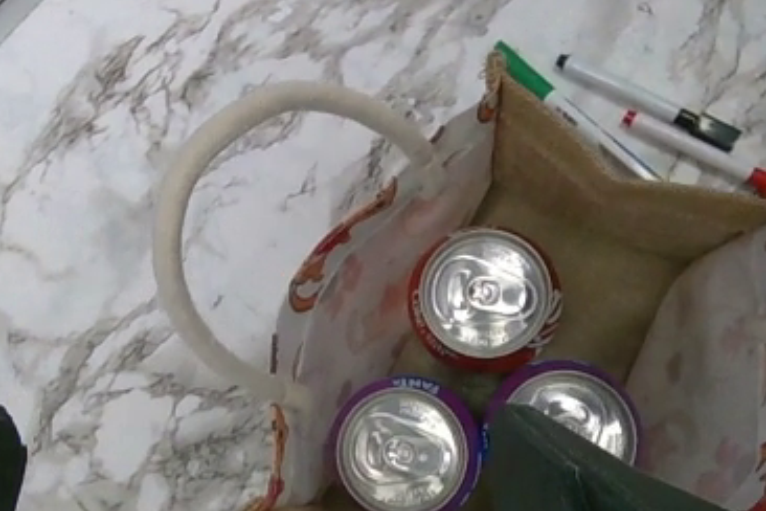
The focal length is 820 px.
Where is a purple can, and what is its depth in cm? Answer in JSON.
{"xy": [407, 440], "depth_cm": 33.9}
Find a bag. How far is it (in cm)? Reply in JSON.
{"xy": [683, 294], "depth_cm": 38.8}
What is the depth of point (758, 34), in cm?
44.5
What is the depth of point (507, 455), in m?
0.137
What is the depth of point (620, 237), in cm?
41.1
